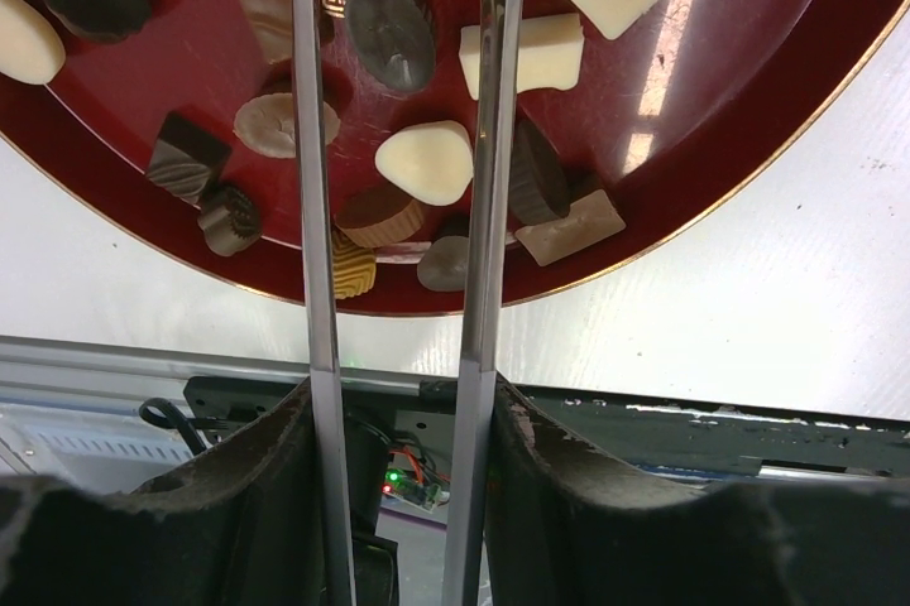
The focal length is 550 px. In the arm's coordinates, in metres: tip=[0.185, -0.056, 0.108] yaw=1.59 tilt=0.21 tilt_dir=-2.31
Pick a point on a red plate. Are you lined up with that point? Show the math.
Red plate: at (700, 91)
Where the gripper would land: (441, 202)
Offset right in the image ≈ 0.085 m
Offset up in the image ≈ 0.045 m
Image right, in the arm's axes = (cos(yaw), sin(yaw)) = (cos(1.59), sin(1.59)) = (-0.019, 1.000)
Image up, in the arm's axes = (-sin(yaw), cos(yaw)) = (-1.000, -0.019)
Move = offset right * image right + offset up * image up = 0.085 * (-0.019, 1.000) + 0.045 * (-1.000, -0.019) = (-0.047, 0.084) m
Goal = tip + move = (0.185, -0.056) + (-0.047, 0.084) = (0.138, 0.028) m
Length of the move = sqrt((-0.047)^2 + 0.084^2) = 0.096 m
Lined up (within 0.02 m)? 0.096 >= 0.02, so no
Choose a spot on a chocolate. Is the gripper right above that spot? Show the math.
Chocolate: at (190, 154)
Where the gripper would land: (441, 202)
Offset right in the image ≈ -0.096 m
Offset up in the image ≈ 0.018 m
Image right, in the arm's axes = (cos(yaw), sin(yaw)) = (cos(1.59), sin(1.59)) = (-0.019, 1.000)
Image up, in the arm's axes = (-sin(yaw), cos(yaw)) = (-1.000, -0.019)
Move = offset right * image right + offset up * image up = -0.096 * (-0.019, 1.000) + 0.018 * (-1.000, -0.019) = (-0.016, -0.096) m
Goal = tip + move = (0.185, -0.056) + (-0.016, -0.096) = (0.169, -0.152) m
Length of the move = sqrt((-0.016)^2 + (-0.096)^2) = 0.097 m
Lined up (within 0.02 m)? 0.097 >= 0.02, so no
